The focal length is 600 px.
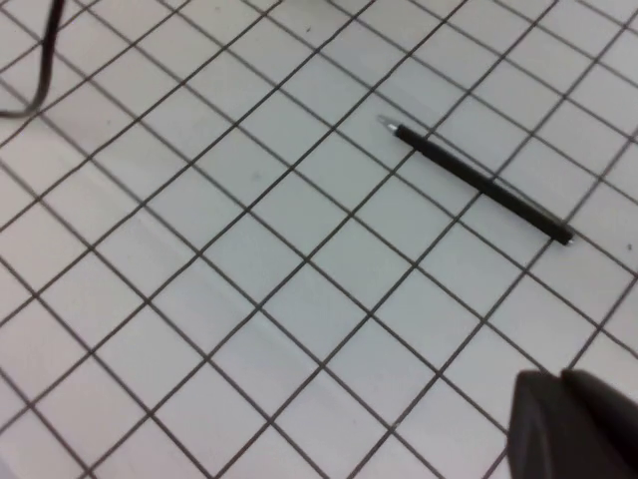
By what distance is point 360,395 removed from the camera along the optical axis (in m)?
0.335

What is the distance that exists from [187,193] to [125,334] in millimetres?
96

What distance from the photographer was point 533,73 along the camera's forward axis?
1.370 ft

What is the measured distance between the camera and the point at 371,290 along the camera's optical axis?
1.174 ft

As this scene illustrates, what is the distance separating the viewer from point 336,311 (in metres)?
0.353

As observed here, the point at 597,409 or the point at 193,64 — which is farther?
the point at 193,64

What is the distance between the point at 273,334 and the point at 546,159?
0.208 m

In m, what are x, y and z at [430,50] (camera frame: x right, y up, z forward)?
(0.079, 0.141, 0.424)

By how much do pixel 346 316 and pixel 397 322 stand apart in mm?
30

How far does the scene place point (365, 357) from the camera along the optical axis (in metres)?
0.343

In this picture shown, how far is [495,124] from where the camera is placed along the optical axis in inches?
15.82

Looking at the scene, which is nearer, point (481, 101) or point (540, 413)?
point (540, 413)

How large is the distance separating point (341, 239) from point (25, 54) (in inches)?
10.19

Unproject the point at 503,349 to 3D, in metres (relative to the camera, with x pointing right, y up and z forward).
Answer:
(0.106, -0.055, 0.345)

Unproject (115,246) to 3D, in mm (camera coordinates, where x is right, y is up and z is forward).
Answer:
(-123, 3, 368)

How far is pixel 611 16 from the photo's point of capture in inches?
17.22

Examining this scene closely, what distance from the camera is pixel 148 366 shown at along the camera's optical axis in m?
0.341

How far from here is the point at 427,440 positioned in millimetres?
327

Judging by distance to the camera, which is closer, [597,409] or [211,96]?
[597,409]

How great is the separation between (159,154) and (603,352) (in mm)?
294

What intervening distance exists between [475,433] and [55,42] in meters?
0.375
